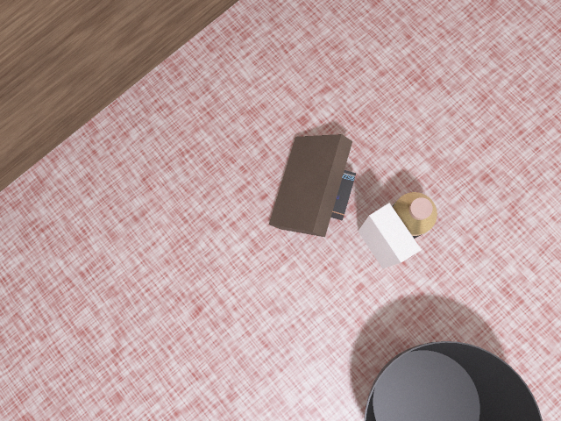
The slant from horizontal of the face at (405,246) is 0°.
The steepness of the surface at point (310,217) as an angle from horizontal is 43°.
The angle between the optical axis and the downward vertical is 11°.
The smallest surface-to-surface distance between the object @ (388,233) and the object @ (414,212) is 0.3 inches.
